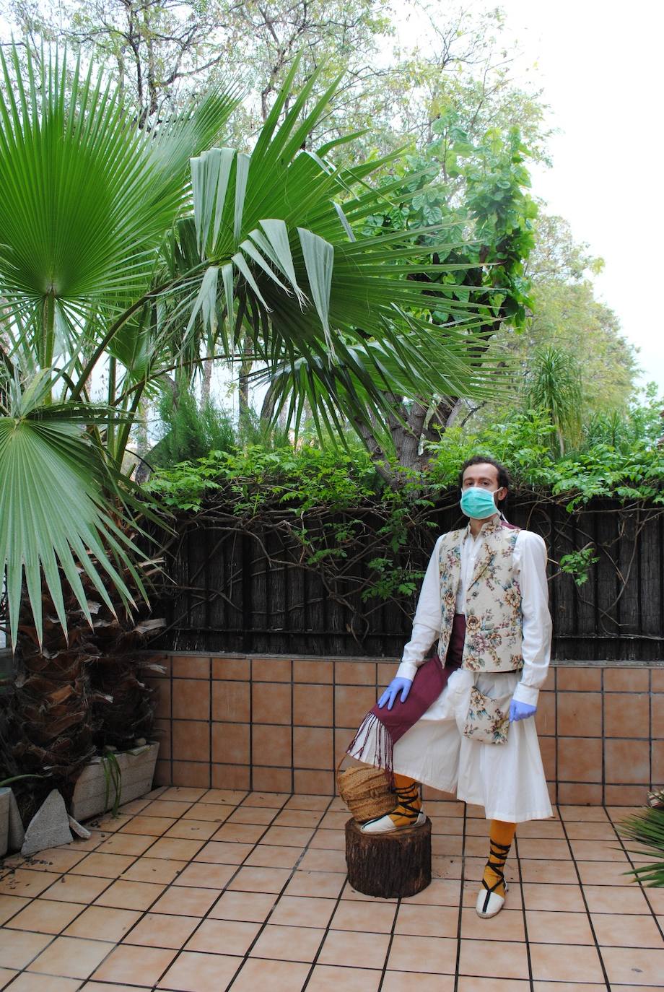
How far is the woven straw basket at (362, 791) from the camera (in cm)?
287.1
